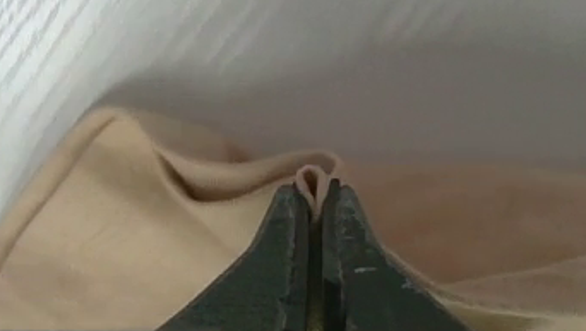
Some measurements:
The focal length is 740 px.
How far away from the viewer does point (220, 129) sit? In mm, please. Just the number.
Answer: 194
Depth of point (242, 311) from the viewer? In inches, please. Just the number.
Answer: 3.4
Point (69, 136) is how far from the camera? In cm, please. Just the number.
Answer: 19.3
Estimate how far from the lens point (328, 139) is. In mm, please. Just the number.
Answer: 195
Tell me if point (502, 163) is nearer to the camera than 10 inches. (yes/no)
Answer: Yes.
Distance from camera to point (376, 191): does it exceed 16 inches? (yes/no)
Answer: No.
